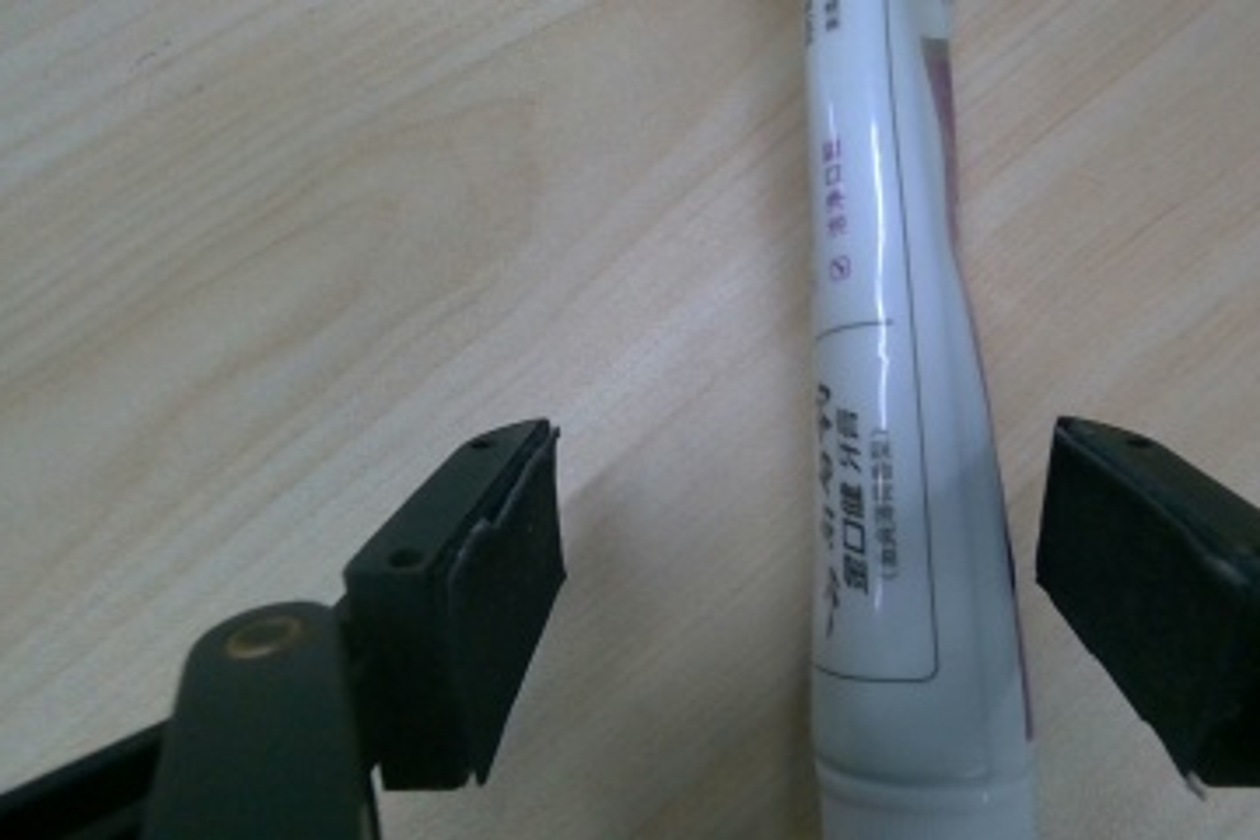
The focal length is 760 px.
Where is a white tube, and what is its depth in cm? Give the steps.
Location: (915, 652)
Opposite edges: (818, 424), (989, 416)
Apparent size = sqrt((989 - 818)^2 + (424 - 416)^2) = 171 px
Real size ≈ 2.3 cm
Distance = focal length * real size / apparent size = 760 * 2.3 / 171 = 10.2 cm
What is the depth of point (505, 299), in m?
0.131
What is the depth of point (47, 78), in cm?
13.3
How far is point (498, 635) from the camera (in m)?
0.077
